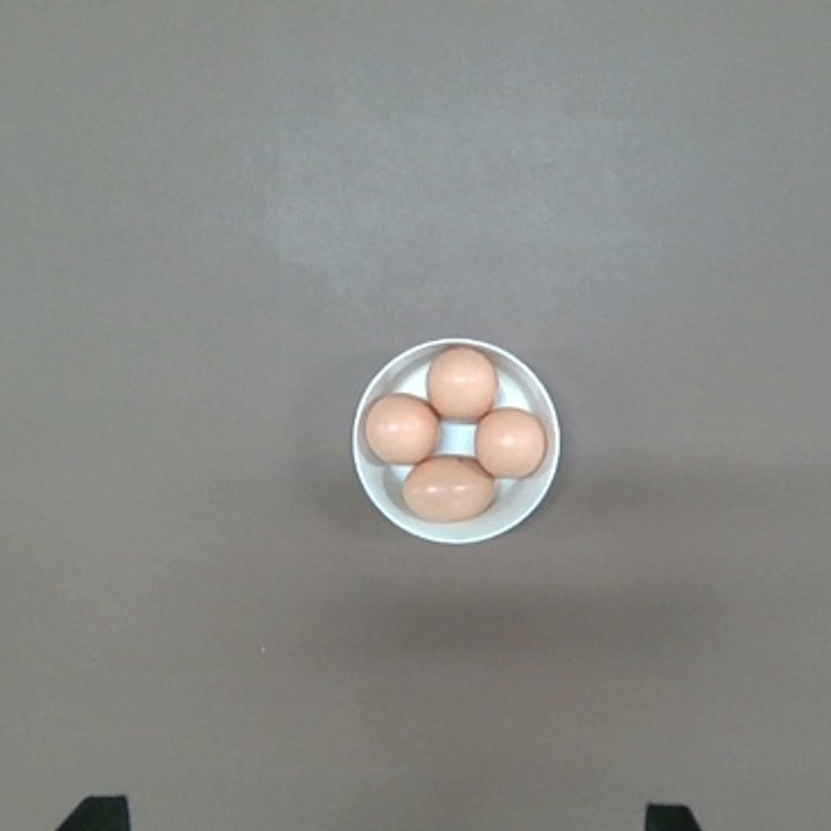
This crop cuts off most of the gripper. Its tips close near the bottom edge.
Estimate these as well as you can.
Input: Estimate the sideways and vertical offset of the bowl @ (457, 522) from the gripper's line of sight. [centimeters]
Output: Right: 1.7 cm / up: 0.6 cm.
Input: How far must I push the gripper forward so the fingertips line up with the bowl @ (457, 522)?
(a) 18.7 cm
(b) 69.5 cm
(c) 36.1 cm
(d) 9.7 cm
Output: c
